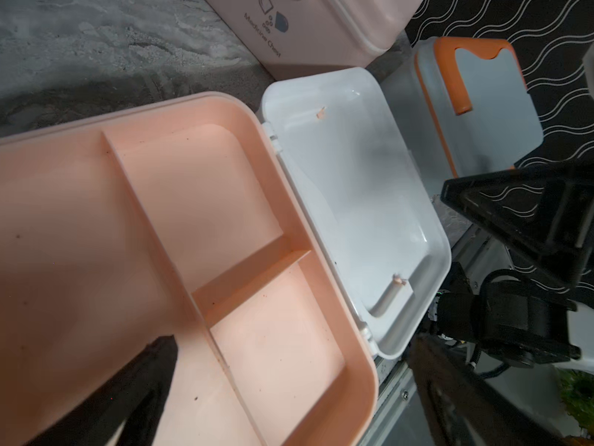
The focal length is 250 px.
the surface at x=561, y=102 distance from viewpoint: 41 cm
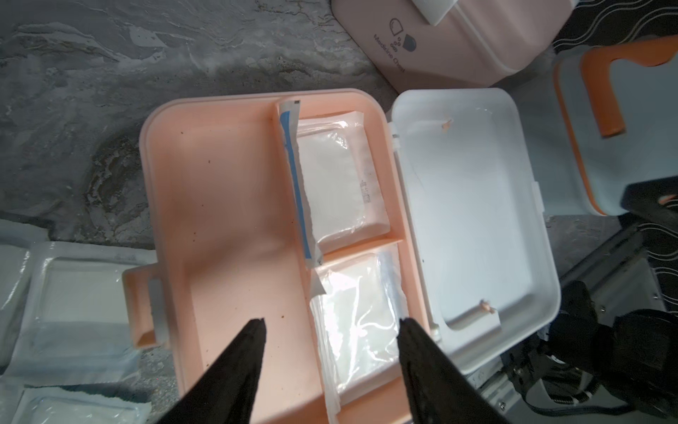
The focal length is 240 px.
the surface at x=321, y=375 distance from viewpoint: 16 cm
